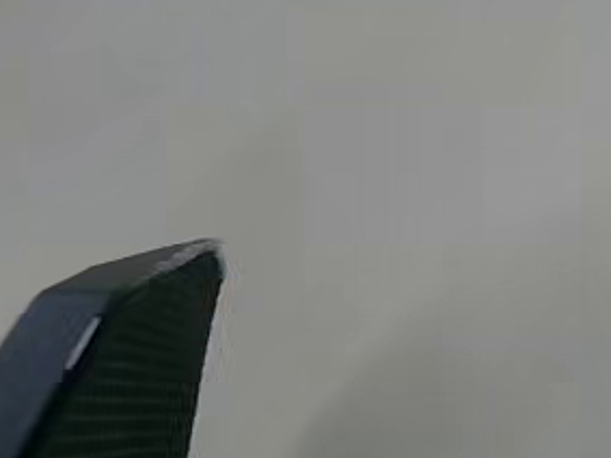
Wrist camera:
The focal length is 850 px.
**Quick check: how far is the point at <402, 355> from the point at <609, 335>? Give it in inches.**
1.2 in

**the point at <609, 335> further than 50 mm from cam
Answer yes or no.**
yes

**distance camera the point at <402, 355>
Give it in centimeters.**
12.7 cm

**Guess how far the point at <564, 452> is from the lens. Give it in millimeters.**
115 mm

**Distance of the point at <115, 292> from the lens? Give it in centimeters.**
7.5 cm

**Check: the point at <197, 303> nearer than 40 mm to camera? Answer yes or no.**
no

